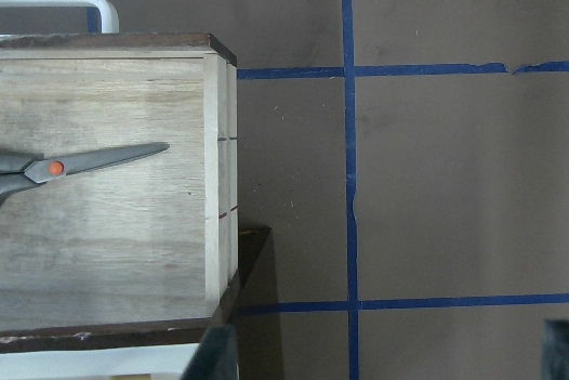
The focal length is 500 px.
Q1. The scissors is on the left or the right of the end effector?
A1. Left.

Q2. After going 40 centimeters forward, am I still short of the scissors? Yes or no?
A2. No.

